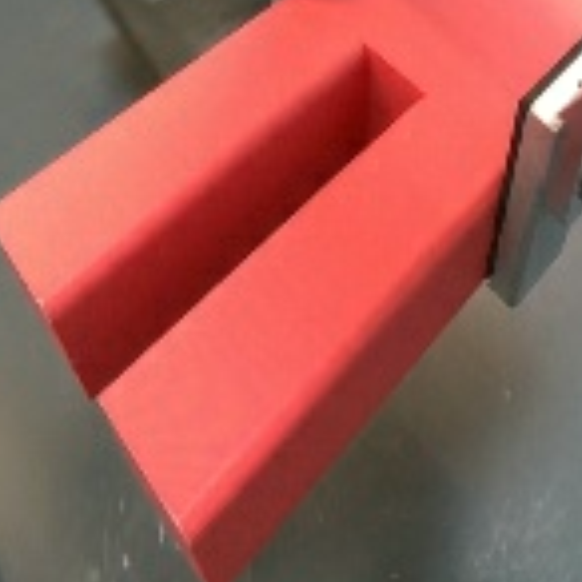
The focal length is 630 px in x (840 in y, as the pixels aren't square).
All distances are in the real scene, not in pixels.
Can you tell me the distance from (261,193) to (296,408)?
46 mm

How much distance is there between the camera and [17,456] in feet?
0.78

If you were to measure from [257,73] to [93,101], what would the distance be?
0.21 meters

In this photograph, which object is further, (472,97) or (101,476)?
(101,476)

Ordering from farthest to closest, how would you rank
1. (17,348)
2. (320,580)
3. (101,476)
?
(17,348) → (101,476) → (320,580)

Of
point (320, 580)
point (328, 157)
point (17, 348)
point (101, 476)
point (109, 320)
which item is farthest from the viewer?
point (17, 348)

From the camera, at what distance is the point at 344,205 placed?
118mm

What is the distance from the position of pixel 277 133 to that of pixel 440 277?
4.1 centimetres

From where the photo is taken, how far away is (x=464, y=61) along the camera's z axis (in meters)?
0.13

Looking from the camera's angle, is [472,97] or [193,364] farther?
[472,97]

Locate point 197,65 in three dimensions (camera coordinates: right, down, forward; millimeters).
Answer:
(-20, -37, 137)

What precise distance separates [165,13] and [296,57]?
0.22 m

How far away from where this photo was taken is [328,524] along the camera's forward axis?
21.1 cm

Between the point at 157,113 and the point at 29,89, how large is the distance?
8.98 inches

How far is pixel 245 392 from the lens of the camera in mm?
101

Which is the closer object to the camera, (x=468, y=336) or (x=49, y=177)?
(x=49, y=177)

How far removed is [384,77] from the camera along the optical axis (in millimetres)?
139

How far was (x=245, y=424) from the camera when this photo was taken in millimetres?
99

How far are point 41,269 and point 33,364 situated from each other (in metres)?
0.15

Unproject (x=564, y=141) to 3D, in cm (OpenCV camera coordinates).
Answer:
(4.7, -1.9, 10.2)

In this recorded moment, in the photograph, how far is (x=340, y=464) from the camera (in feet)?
0.72

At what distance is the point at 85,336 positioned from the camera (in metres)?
0.12

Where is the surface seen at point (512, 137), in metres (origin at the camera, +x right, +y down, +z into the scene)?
(0.041, -0.022, 0.113)
